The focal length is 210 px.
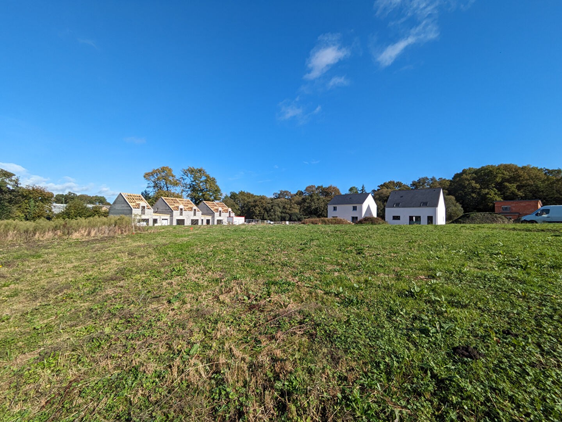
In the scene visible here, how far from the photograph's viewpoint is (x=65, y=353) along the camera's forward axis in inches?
116

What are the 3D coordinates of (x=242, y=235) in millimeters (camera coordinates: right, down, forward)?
(-2962, 1840, 15703)

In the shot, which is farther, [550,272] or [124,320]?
[550,272]

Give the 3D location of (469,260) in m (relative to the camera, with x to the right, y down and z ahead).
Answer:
(5.61, 1.46, 6.10)

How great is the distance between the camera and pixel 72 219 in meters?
20.8

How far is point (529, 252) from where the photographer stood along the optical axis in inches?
252

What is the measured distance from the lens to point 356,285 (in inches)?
185

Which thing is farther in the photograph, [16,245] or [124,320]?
[16,245]

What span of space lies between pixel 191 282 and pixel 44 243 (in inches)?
608

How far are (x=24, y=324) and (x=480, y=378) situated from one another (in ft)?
22.9

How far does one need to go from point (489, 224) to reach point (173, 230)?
3070 centimetres

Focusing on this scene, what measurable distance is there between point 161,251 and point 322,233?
10.2 metres

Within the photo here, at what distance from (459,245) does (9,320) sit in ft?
42.2

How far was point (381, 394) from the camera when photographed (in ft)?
6.89

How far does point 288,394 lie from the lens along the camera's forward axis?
7.34ft

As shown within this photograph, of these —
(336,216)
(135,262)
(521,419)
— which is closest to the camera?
(521,419)

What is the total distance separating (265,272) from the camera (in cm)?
613

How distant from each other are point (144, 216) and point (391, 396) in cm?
4237

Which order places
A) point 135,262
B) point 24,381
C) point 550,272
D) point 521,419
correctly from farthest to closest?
point 135,262
point 550,272
point 24,381
point 521,419

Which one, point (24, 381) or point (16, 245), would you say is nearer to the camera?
point (24, 381)

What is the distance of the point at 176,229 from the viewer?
82.9ft

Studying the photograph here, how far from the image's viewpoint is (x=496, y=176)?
147 ft

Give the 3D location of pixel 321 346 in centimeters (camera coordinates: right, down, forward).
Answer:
(57, 189, 286)
